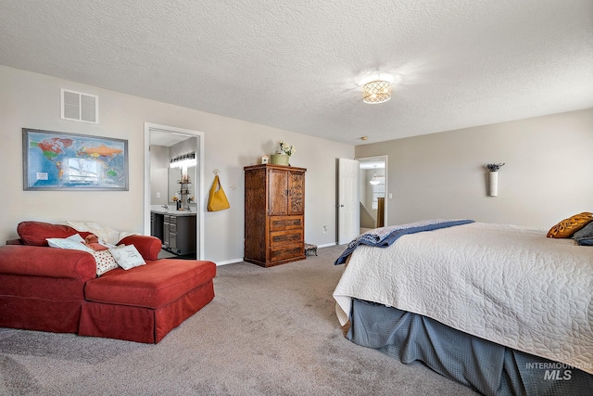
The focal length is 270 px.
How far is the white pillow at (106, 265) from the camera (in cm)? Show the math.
Edges: (93, 250), (104, 274)
Real size: about 22.0 cm
Size in pixels = sqrt((104 - 93)^2 + (274 - 250)^2) = 26 px
Depth = focal length * real size / size in pixels = 270 * 22.0 / 26 = 228.5 cm
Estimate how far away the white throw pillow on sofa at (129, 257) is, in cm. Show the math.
Edges: (108, 249), (146, 263)
Real size: about 36.7 cm
Size in pixels = sqrt((146 - 108)^2 + (263 - 249)^2) = 40 px
Depth = focal length * real size / size in pixels = 270 * 36.7 / 40 = 247.7 cm
